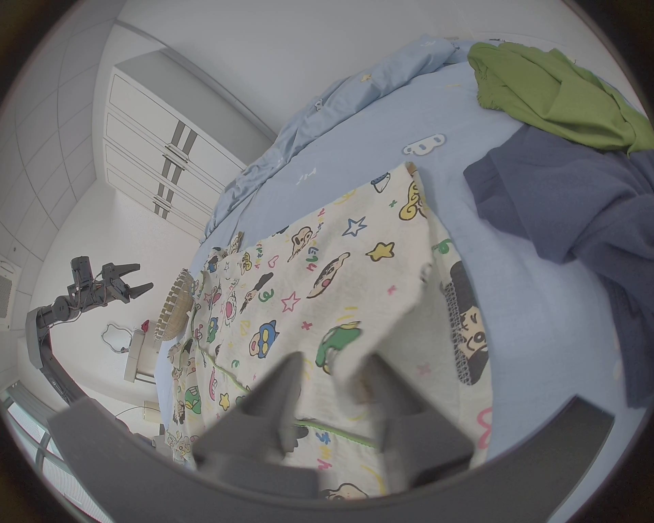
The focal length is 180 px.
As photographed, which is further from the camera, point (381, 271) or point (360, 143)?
point (360, 143)

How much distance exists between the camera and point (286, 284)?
19.1 cm

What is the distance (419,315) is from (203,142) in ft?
5.00

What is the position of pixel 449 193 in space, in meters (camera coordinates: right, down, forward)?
(0.100, -0.055, 0.119)

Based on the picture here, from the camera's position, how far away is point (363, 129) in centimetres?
28.5

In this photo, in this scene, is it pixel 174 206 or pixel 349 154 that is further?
pixel 174 206

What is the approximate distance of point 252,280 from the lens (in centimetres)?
24.8

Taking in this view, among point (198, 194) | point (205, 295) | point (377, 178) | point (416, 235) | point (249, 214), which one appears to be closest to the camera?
point (416, 235)

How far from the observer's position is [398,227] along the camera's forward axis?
0.13 m

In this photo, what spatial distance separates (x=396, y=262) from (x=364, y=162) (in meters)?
0.17

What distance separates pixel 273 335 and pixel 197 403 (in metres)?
0.23

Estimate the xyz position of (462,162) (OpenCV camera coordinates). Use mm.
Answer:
(123, -90, 121)

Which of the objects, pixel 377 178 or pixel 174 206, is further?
pixel 174 206

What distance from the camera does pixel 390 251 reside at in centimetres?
12.7

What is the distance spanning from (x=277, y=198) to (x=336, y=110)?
306 mm

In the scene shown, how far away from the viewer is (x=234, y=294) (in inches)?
10.18

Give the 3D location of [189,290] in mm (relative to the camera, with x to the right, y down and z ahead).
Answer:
(-433, 91, 469)

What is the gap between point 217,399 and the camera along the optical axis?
0.580ft

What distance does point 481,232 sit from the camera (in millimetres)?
92

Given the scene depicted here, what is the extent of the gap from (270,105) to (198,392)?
1774mm

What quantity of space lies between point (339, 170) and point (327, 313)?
222 mm

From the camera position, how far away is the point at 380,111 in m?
0.28

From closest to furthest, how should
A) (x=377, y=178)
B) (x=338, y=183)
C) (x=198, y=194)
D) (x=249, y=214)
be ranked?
(x=377, y=178) → (x=338, y=183) → (x=249, y=214) → (x=198, y=194)
